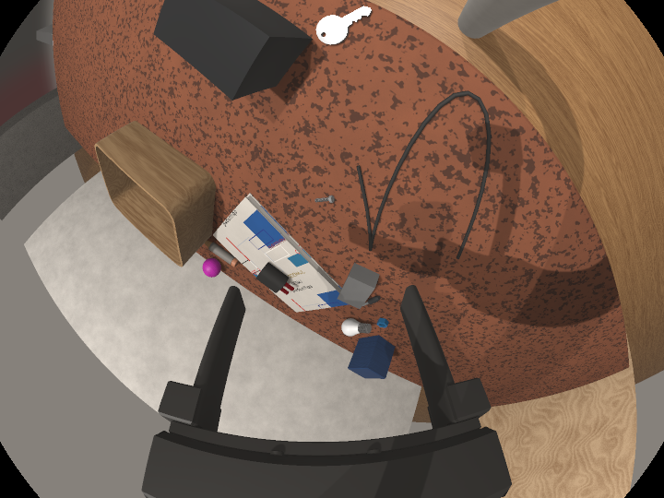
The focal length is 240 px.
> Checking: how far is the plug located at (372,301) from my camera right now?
13in
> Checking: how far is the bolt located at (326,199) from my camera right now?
9in
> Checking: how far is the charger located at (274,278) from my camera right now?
13in
